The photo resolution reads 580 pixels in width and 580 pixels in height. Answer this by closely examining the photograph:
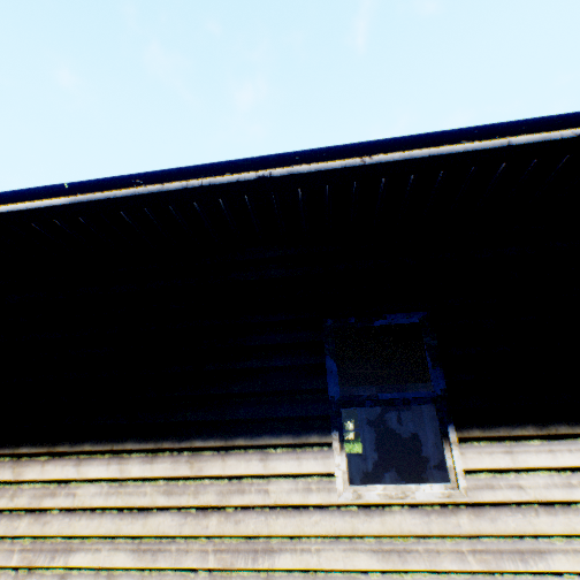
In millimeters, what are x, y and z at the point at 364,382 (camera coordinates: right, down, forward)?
(2423, 3109, 12249)

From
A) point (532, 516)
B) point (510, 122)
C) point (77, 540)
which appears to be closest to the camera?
point (510, 122)

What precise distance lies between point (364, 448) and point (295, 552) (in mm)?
10143

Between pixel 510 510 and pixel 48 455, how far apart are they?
162 inches

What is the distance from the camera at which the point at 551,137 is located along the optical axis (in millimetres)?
2745

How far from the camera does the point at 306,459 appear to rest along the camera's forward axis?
10.5ft

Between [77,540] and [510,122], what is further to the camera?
[77,540]

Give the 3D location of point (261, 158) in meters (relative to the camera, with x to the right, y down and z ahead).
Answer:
(-0.22, -1.00, 2.85)

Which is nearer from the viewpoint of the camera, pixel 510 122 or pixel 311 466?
pixel 510 122

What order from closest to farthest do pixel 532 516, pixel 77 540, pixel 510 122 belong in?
pixel 510 122 → pixel 532 516 → pixel 77 540

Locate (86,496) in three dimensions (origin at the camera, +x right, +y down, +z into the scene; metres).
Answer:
(-1.89, 1.93, 3.26)

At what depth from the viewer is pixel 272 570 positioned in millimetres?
2913

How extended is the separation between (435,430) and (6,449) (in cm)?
1200

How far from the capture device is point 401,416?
1253cm

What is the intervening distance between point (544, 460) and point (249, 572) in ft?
8.41

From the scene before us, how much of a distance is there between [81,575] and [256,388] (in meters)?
2.18

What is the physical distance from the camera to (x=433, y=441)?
39.8 feet

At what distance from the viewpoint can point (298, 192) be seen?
330 cm

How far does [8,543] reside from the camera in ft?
10.4

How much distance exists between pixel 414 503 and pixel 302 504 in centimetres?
92

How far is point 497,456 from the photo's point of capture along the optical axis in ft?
10.1

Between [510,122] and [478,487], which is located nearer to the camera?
[510,122]

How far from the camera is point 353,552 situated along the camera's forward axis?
2.91 m
